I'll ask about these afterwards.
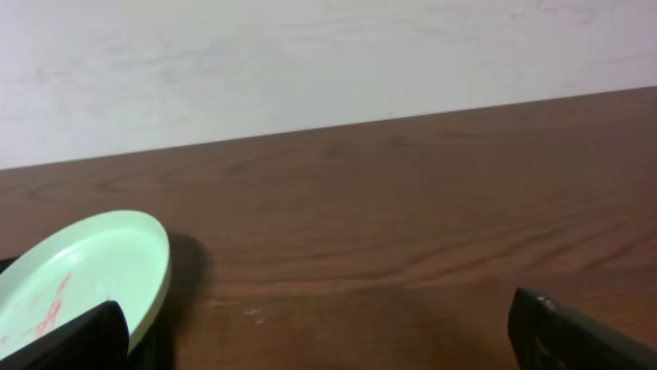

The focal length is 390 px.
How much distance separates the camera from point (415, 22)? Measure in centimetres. about 55 cm
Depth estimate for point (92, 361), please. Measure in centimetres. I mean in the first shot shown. about 8 cm
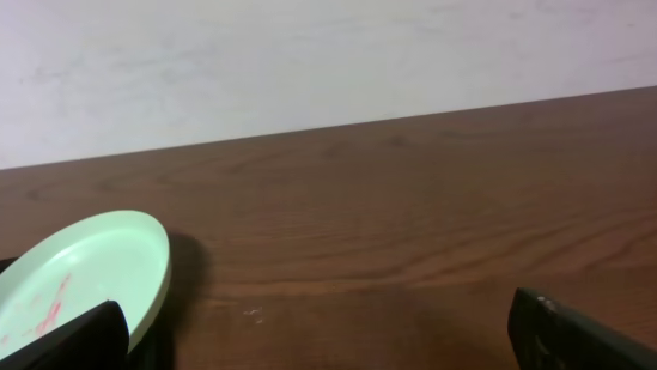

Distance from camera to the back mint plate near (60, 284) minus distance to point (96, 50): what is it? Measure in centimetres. about -20 cm
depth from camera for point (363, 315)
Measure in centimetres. about 30 cm
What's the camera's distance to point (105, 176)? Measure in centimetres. about 56 cm
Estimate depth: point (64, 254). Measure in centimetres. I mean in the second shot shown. about 35 cm
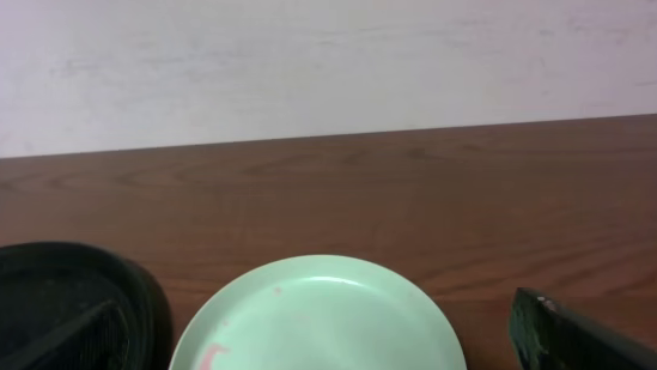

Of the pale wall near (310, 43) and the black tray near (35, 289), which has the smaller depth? the black tray
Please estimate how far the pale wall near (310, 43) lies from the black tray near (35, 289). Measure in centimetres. about 44 cm
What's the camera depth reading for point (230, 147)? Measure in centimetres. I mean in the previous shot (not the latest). about 59 cm
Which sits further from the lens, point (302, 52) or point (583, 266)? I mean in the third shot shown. point (302, 52)
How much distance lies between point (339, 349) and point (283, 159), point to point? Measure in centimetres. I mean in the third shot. about 33 cm
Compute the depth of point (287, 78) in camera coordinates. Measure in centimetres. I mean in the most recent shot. about 58 cm
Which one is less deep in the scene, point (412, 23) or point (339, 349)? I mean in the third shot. point (339, 349)
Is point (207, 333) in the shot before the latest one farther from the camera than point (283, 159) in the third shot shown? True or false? false
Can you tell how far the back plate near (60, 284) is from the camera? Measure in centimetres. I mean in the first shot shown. about 33 cm
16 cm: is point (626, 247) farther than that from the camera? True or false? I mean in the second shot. true
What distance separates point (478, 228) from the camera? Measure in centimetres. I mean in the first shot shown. about 38 cm
